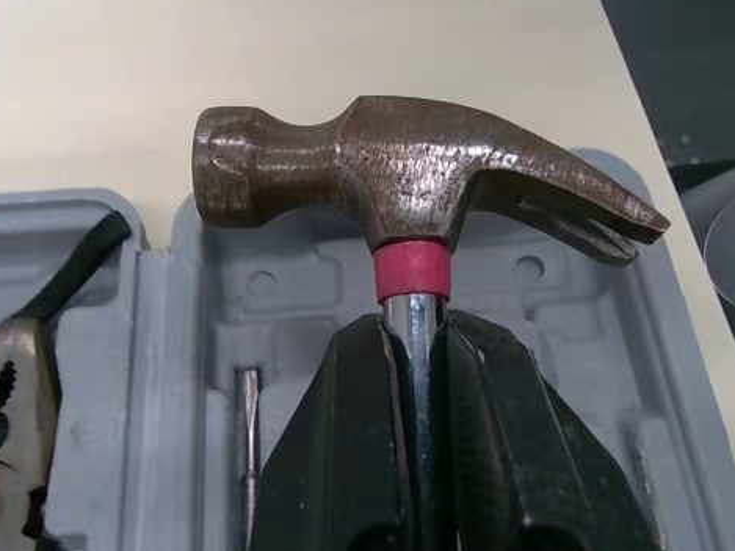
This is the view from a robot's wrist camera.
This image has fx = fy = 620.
**Check which of point (135, 230) and the hammer near (420, 169) is farther from the camera.
Options: point (135, 230) | the hammer near (420, 169)**
point (135, 230)

**Check which of point (663, 525) and the grey tool case near (281, 285) is farther from the camera.
Options: the grey tool case near (281, 285) | point (663, 525)**
the grey tool case near (281, 285)

**Check which of point (423, 390) and point (202, 277) is farther from the camera.
Options: point (202, 277) | point (423, 390)**
point (202, 277)

**Check which of point (307, 10) and point (453, 118) is farther from the camera.
Options: point (453, 118) | point (307, 10)**
point (307, 10)

**From where this photo was taken, how far away is point (553, 293)?
Options: 0.16 m | 0.10 m**
0.16 m

**Distance from the grey tool case near (281, 285) to point (202, 277)?
Options: 0.04 m | 0.02 m**
0.02 m

**Using depth, how far is point (307, 10) from the hammer near (420, 169)?
Options: 0.13 m | 0.27 m**
0.13 m

